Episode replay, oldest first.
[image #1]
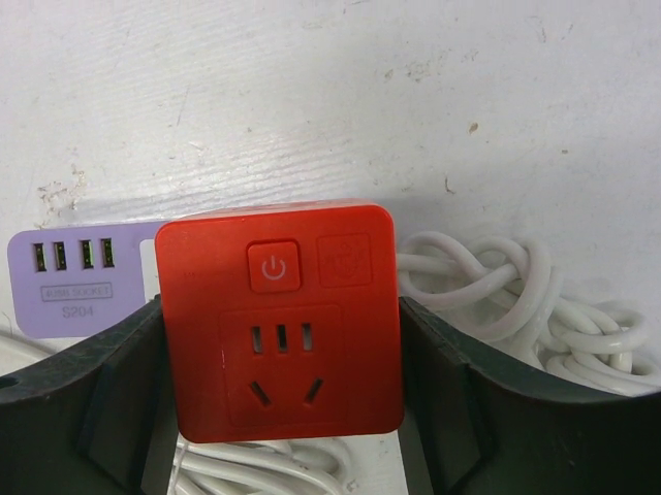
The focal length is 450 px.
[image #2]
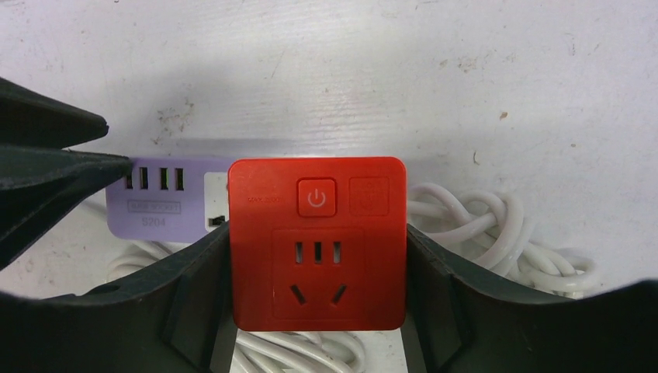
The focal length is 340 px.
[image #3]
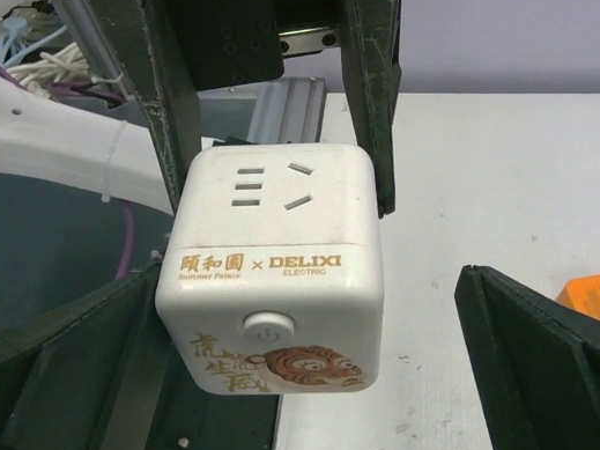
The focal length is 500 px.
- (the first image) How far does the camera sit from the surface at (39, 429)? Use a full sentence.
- The surface at (39, 429) appears at a camera distance of 5.8 cm.
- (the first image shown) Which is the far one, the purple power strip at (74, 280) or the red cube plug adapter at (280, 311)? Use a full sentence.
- Between the purple power strip at (74, 280) and the red cube plug adapter at (280, 311), the one lying at greater depth is the purple power strip.
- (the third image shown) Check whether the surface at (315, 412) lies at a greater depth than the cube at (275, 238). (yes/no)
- yes
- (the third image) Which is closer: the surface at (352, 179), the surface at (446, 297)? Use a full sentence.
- Depth-wise, of the surface at (352, 179) and the surface at (446, 297), the nearer is the surface at (352, 179).
